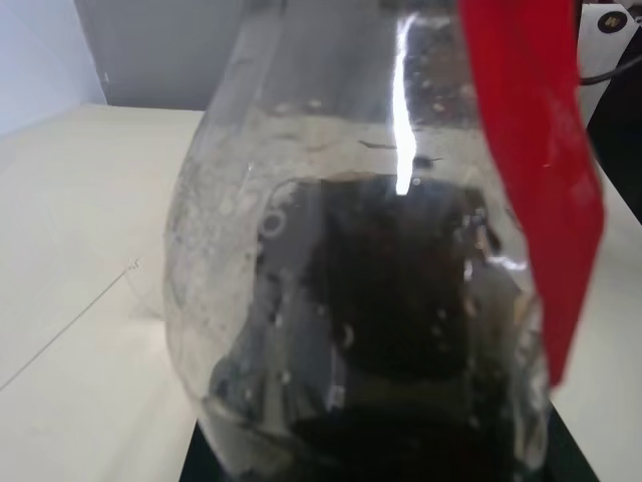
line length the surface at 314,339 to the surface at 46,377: 9.3 inches
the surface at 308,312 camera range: 4.5 inches
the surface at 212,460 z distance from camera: 2.7 inches
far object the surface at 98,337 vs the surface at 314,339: The surface at 98,337
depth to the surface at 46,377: 10.0 inches
